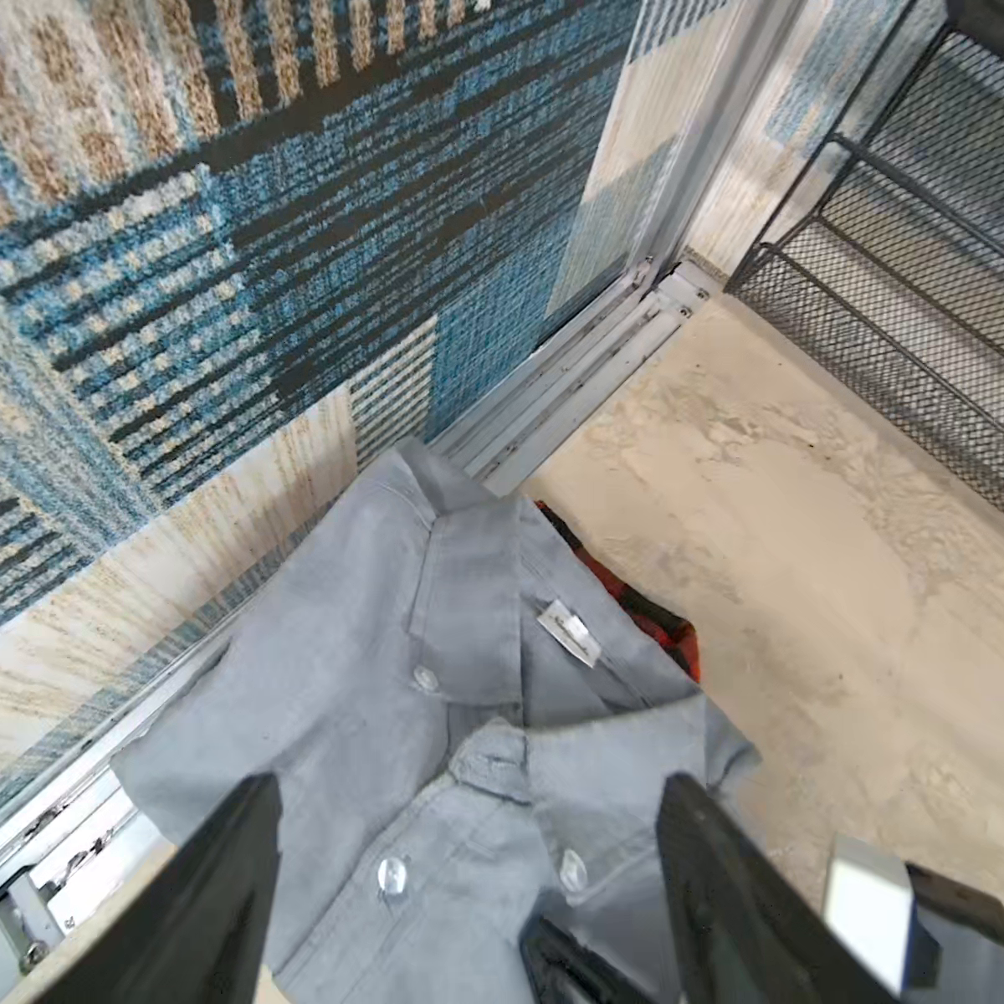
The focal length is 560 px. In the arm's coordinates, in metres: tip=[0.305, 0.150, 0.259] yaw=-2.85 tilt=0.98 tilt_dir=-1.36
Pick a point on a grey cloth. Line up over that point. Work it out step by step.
Grey cloth: at (462, 755)
Spot straight below the gripper: (416, 816)
Error right in the image: about 0.017 m
Error up in the image: about 0.020 m
Image right, in the arm's axes = (cos(yaw), sin(yaw)) = (cos(-2.85), sin(-2.85)) = (-0.958, -0.287)
Image up, in the arm's axes = (-sin(yaw), cos(yaw)) = (0.287, -0.958)
Move = error right * image right + error up * image up = 0.017 * (-0.958, -0.287) + 0.020 * (0.287, -0.958) = (-0.011, -0.024) m
New position = tip + move = (0.305, 0.150) + (-0.011, -0.024) = (0.294, 0.126) m
Distance to move = sqrt((-0.011)^2 + (-0.024)^2) = 0.026 m
Lined up to begin with (within 0.02 m)? 0.026 >= 0.02, so no
